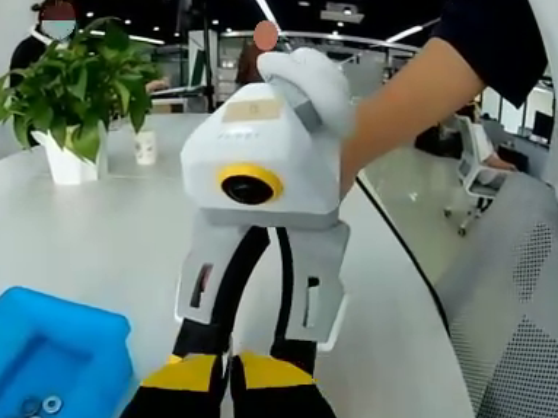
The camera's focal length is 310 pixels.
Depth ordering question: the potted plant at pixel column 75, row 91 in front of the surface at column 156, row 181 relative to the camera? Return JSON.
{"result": true}
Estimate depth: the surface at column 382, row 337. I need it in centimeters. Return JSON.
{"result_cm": 24.4}
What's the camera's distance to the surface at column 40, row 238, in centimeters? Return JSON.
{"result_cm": 33.9}
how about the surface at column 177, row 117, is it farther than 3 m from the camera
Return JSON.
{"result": false}
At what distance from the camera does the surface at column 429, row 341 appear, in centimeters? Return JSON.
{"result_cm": 23.8}
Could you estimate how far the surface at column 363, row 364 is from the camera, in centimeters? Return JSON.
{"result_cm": 21.6}
